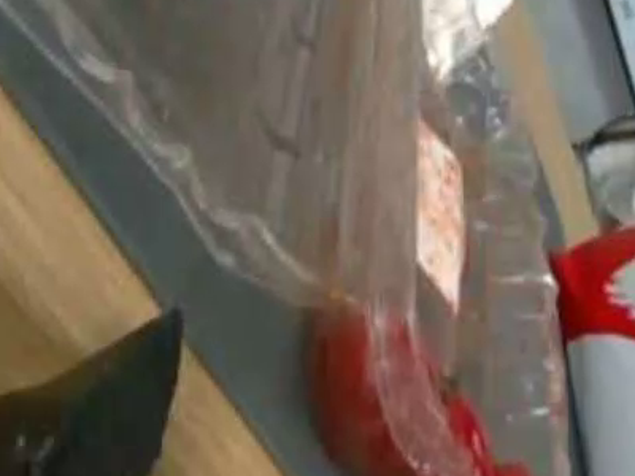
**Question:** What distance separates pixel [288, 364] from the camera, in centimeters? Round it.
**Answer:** The camera is 17 cm from pixel [288, 364].

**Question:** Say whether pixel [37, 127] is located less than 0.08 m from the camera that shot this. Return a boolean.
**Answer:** false

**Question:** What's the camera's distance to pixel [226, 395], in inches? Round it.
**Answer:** The depth is 6 in.

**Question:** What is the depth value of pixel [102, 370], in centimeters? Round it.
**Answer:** Estimated at 10 cm.

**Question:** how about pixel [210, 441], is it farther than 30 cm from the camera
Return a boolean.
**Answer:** false

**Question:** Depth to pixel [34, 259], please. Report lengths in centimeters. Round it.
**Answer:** It's roughly 11 cm from the lens.

